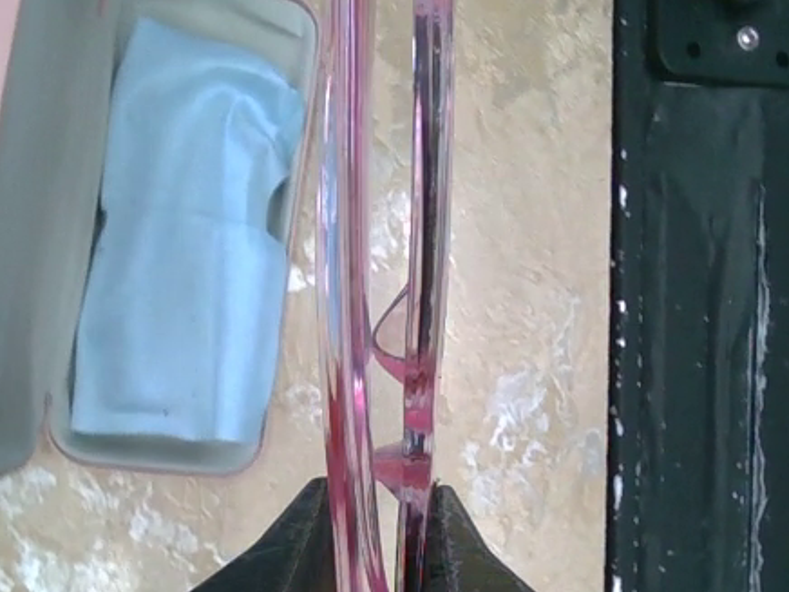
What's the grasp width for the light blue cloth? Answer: Probably around 2.2 inches.
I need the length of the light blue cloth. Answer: Probably 5.2 inches.
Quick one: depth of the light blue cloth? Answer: That's 10.3 inches.
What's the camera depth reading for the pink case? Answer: Its depth is about 7.5 inches.
